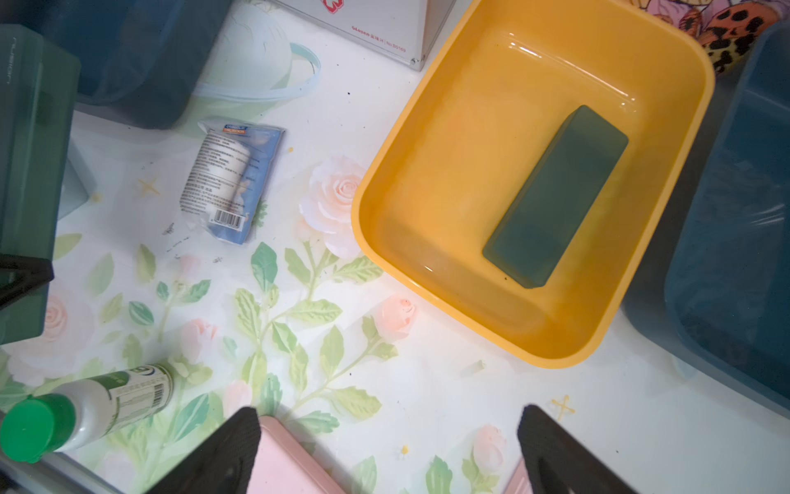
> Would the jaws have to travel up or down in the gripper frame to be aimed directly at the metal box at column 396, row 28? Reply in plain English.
To aim directly at the metal box at column 396, row 28, the end effector must shift, in its own frame, up.
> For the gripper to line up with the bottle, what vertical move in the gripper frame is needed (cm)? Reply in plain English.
In the tool frame, the up-or-down offset from the tool line to the bottle is 11.3cm down.
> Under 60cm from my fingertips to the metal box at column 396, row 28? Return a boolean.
true
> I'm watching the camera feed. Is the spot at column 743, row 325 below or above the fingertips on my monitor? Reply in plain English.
The spot at column 743, row 325 appears above the fingertips in the photo.
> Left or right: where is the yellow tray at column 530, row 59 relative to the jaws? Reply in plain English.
To reach the yellow tray, the hand has to go right.
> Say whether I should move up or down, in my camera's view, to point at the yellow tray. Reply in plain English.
For the jaws to point directly at the yellow tray, the camera frame direction is up.
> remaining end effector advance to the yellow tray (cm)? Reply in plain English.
Moving straight along its axis, the tool tip reaches the level of the yellow tray after 35.4cm.
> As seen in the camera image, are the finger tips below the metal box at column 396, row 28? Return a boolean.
True.
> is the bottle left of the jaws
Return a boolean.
true
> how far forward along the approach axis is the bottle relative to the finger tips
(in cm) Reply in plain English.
Along the tool axis, the bottle sits beyond the tool tip by 7.4cm.
